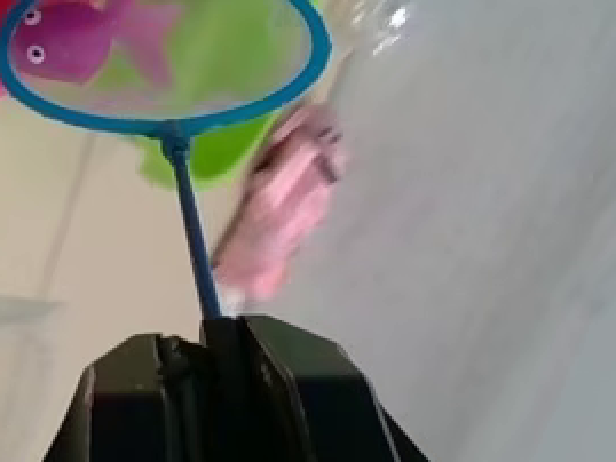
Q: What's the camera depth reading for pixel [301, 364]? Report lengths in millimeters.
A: 76
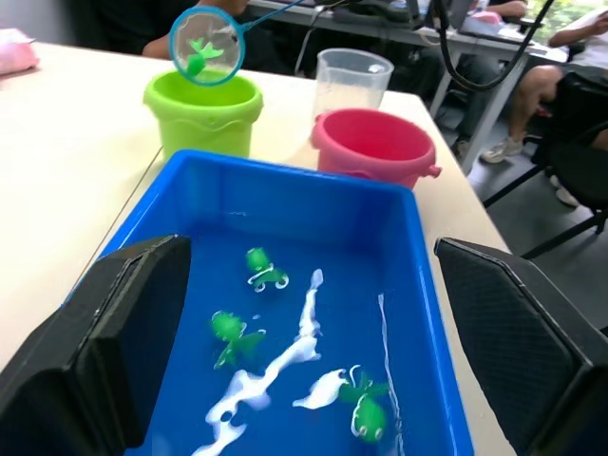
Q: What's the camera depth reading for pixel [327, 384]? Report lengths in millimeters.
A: 219
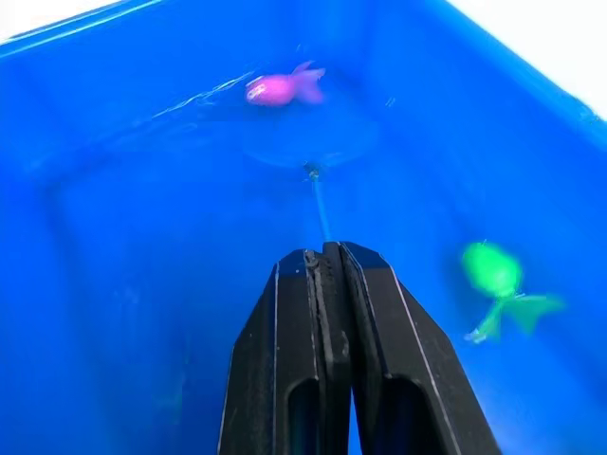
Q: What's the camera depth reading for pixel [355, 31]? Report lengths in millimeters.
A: 171
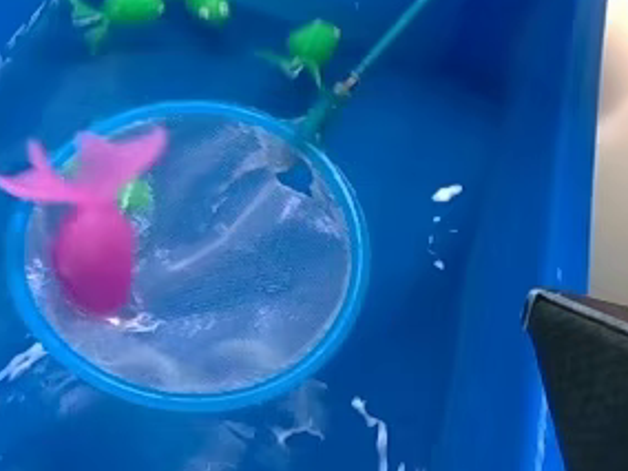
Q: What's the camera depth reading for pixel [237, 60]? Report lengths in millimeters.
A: 330
